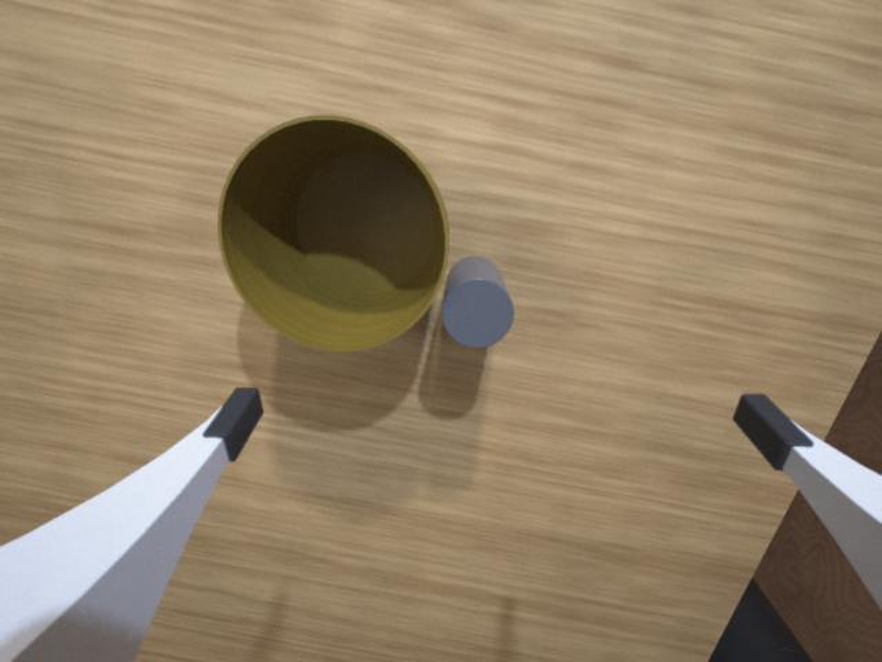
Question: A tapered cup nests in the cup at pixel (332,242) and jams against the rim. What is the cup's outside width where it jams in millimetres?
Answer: 92

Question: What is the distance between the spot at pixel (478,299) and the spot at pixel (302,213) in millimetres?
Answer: 115

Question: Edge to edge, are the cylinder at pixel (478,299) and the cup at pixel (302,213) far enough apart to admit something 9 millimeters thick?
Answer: nope

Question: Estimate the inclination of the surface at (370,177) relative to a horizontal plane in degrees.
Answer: 0

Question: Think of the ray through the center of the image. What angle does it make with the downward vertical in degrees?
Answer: 18

